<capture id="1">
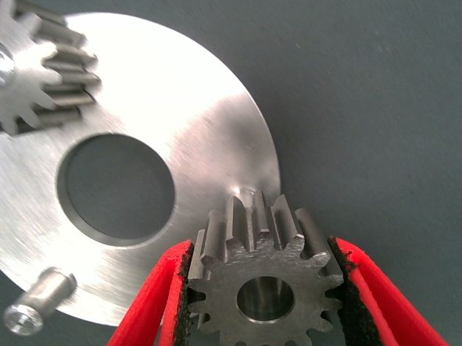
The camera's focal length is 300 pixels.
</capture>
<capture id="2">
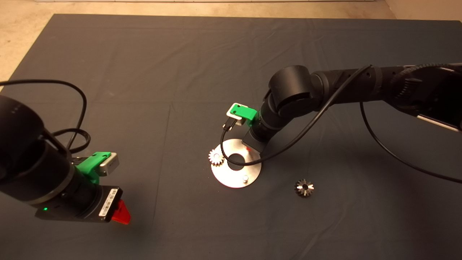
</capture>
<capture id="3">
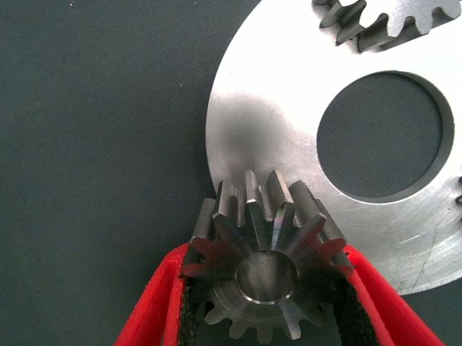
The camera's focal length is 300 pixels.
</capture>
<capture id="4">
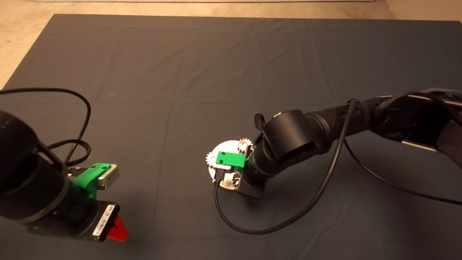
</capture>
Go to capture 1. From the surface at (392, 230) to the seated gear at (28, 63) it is 0.156 metres.
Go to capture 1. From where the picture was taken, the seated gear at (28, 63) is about 0.090 metres away.
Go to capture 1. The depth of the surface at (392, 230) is 0.138 metres.
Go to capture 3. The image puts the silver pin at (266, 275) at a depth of 0.077 metres.
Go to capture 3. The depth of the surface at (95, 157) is 0.130 metres.
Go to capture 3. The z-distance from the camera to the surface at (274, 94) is 0.112 metres.
